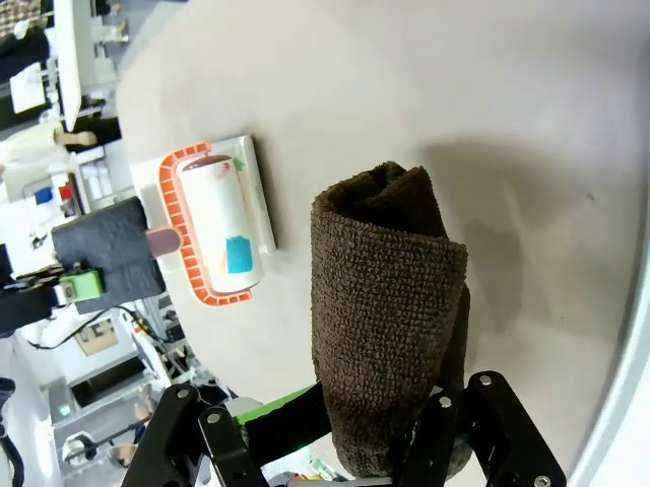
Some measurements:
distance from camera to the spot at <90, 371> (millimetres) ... 4876
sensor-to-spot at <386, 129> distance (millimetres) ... 202
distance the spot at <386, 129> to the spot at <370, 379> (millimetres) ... 150
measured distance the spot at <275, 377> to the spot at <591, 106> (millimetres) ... 441
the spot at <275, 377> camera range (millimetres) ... 455
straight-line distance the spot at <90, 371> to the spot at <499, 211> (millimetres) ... 6379
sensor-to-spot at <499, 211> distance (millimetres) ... 169
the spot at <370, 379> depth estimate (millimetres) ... 96
